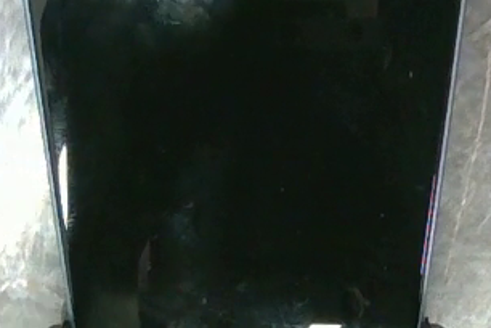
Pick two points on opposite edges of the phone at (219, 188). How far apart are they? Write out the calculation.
Actual size ≈ 7.1 cm
Opposite edges: (56, 188), (437, 188)
Size in the image = 437 - 56 = 381 px
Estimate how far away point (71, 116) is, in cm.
12.3
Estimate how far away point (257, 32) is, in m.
0.12
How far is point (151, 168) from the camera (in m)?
0.13
